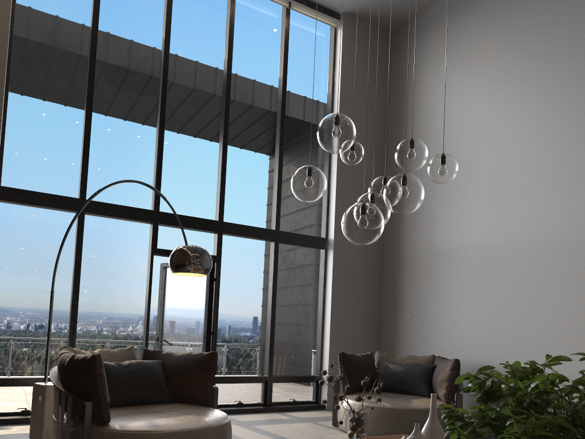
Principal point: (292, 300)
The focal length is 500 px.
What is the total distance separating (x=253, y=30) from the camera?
7.08 metres

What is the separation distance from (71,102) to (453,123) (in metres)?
4.86

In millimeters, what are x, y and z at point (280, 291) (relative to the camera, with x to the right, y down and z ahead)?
(-176, -131, 7185)

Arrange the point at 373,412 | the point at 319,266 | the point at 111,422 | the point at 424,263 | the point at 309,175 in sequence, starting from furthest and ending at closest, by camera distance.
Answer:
1. the point at 319,266
2. the point at 424,263
3. the point at 373,412
4. the point at 111,422
5. the point at 309,175

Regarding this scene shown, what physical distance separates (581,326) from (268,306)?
3824 mm

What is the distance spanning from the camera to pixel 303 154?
7450 mm

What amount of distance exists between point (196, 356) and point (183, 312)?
90.7 inches

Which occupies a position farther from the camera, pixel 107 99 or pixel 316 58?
pixel 316 58

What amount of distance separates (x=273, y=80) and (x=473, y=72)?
2729mm

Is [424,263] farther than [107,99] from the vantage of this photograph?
Yes

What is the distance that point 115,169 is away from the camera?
19.9ft

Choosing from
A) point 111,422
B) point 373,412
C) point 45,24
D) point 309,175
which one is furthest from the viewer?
point 45,24

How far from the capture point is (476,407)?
57cm

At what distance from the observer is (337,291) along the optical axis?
7366 mm

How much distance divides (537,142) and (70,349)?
5.33m

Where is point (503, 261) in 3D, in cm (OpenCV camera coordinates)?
(250, -47, 595)

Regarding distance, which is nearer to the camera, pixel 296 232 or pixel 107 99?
pixel 107 99

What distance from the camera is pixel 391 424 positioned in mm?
5174

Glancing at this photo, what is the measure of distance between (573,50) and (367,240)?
4404 millimetres

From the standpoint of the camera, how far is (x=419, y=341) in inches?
277

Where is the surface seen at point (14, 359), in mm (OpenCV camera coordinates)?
(-3045, 645, 5479)

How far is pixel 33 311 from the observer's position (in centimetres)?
559

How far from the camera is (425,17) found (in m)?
7.38
